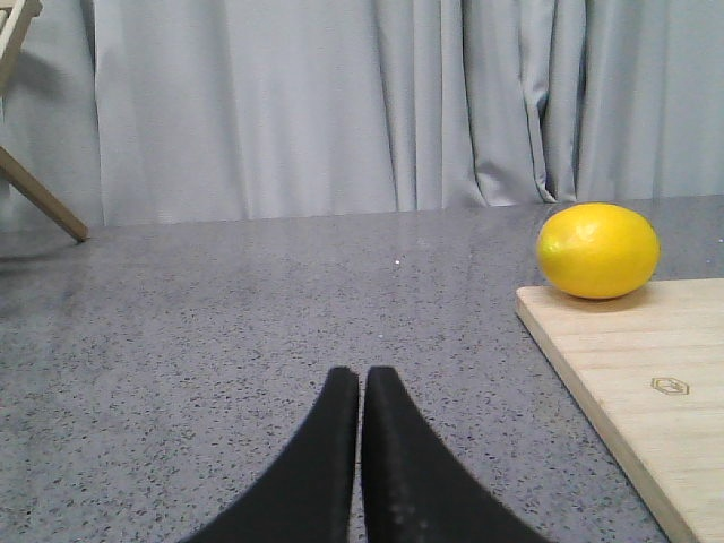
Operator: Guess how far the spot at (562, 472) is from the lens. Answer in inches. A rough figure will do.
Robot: The depth is 10 inches.
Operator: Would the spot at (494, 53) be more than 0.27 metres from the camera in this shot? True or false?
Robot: True.
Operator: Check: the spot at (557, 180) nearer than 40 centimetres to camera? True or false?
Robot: False.
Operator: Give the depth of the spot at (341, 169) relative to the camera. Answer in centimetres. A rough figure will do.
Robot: Depth: 71 centimetres.
